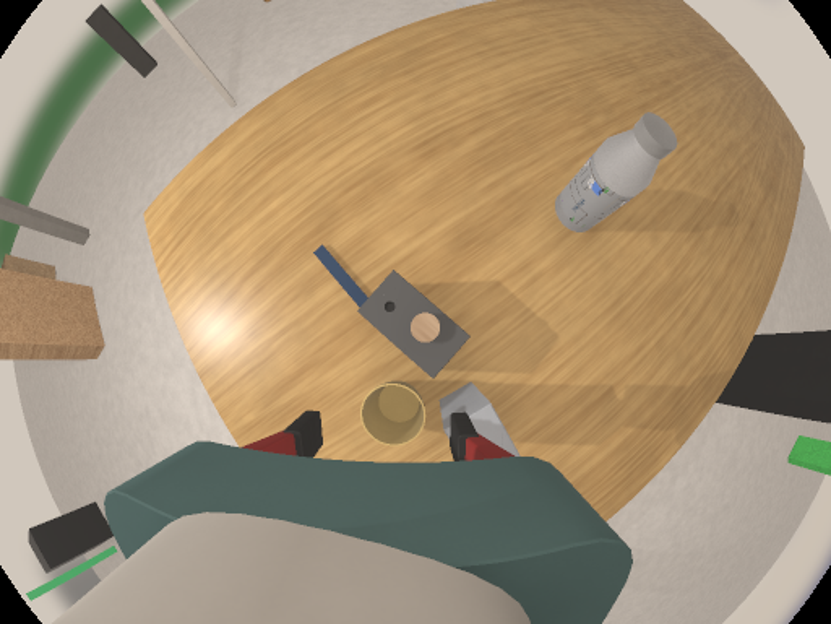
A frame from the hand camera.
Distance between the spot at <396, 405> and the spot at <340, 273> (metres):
0.13 meters
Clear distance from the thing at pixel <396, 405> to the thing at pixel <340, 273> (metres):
0.07 meters
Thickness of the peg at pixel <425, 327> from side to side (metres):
0.02 meters
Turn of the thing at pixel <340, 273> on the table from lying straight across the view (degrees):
48°
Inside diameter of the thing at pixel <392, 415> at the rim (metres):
0.05 meters
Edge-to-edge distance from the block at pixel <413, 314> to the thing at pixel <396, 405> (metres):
0.02 meters
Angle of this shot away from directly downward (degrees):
6°
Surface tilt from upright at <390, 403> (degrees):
89°
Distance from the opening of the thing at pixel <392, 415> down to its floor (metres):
0.05 meters
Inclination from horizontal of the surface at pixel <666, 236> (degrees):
0°
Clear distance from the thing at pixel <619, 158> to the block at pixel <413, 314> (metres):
0.15 meters
